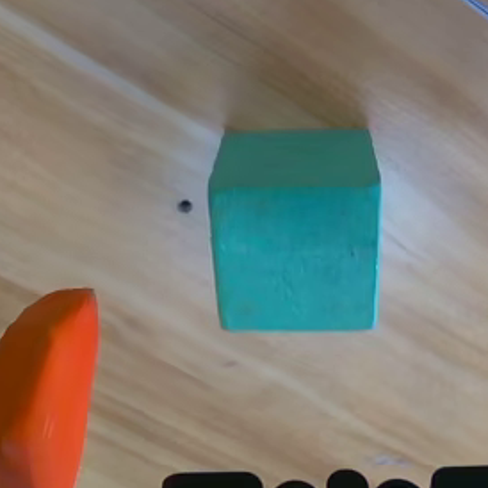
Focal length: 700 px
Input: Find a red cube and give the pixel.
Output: I can't answer that: there isn't a red cube in the photo.
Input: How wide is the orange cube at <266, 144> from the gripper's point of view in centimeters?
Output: I can't tell, because I don't see any orange cube.
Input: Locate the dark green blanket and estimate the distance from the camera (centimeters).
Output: I can't answer that: there isn't a dark green blanket in the photo.
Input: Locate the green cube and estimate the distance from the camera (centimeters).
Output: <294, 230>, 16.4 cm
